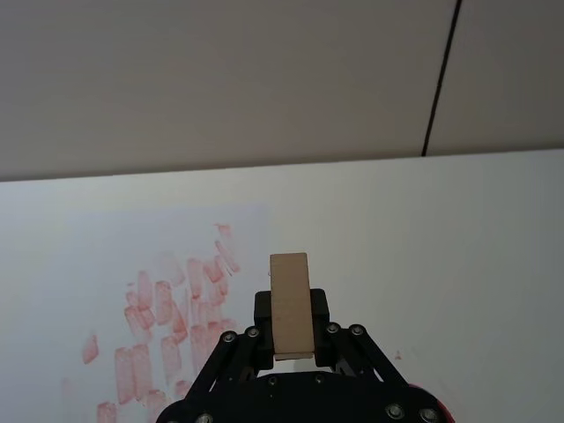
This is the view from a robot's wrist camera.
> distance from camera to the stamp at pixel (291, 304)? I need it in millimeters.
about 162 millimeters
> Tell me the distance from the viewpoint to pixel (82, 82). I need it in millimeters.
about 332 millimeters
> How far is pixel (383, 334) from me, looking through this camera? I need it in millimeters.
about 260 millimeters
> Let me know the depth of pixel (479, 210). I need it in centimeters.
about 32.0 centimeters
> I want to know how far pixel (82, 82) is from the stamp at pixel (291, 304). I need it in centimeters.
about 30.9 centimeters
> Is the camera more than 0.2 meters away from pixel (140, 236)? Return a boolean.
true
